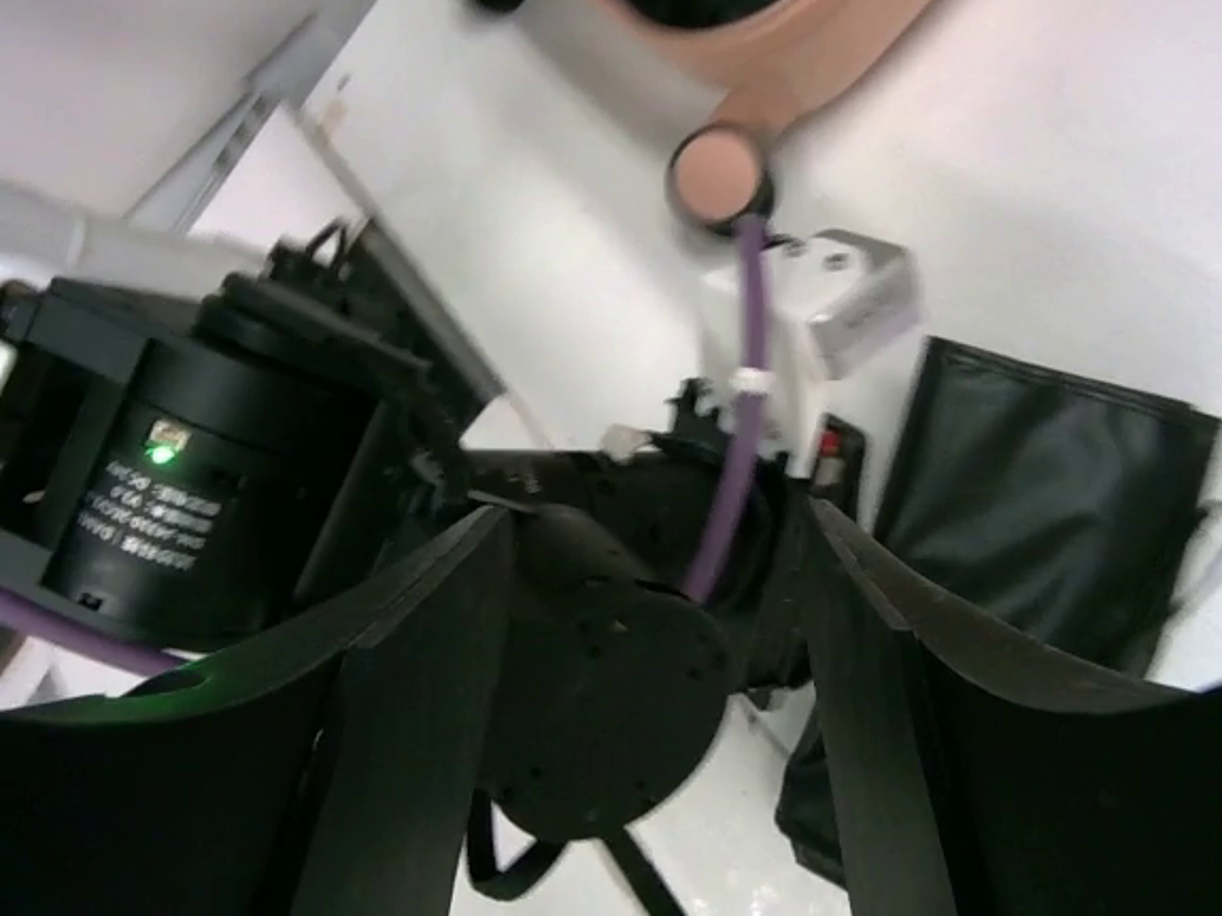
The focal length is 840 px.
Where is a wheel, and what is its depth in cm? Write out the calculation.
Location: (719, 181)
Edge pixels: (671, 203), (767, 156)
Size in the image = sqrt((767 - 671)**2 + (203 - 156)**2) = 107 px
Actual size ~ 5.5 cm
Distance = focal length * actual size / size in the image = 840 * 5.5 / 107 = 43.2 cm
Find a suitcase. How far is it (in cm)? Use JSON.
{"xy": [791, 56], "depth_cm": 39.5}
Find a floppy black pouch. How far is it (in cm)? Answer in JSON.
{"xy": [1042, 496], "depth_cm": 32.8}
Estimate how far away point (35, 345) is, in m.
0.173
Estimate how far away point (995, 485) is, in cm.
33.7
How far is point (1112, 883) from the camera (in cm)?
4.7
